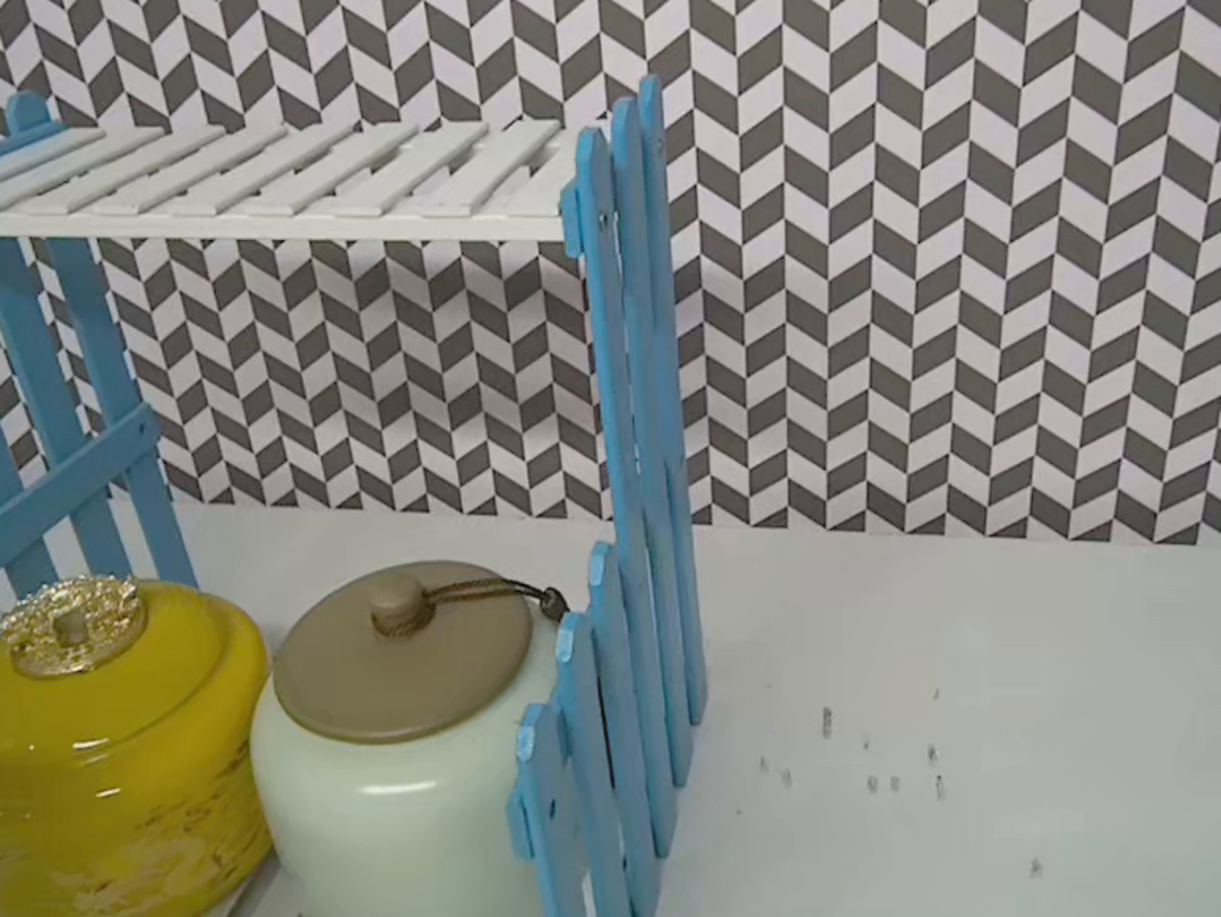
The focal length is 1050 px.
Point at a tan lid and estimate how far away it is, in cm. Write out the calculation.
Position in the image: (396, 666)
Opposite edges: (276, 695), (529, 610)
Span in pixels = sqrt((529 - 276)**2 + (695 - 610)**2) = 267 px
Actual span ~ 9.7 cm
Distance from the camera = focal length * actual span / span in pixels = 1050 * 9.7 / 267 = 38.1 cm
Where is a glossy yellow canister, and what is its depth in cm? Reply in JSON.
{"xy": [90, 778], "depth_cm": 38.8}
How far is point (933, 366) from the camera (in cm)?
61.6
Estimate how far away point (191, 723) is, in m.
0.410
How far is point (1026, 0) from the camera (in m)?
0.527
